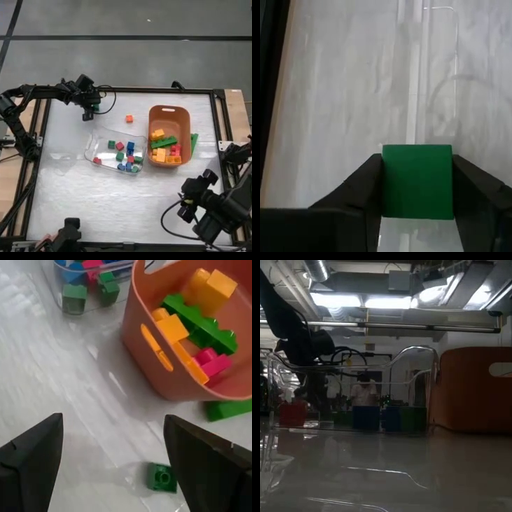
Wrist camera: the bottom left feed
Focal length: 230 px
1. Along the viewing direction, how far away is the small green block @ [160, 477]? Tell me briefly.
I'd say 11.7 inches.
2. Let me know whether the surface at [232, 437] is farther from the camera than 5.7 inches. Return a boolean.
True
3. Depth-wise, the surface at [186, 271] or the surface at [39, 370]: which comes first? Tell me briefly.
The surface at [39, 370] is nearer the lens.
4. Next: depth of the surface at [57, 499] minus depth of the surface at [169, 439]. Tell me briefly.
Just about 6.2 inches.
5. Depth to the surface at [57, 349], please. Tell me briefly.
Its depth is about 12.4 inches.
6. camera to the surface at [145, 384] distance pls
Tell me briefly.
13.3 inches.
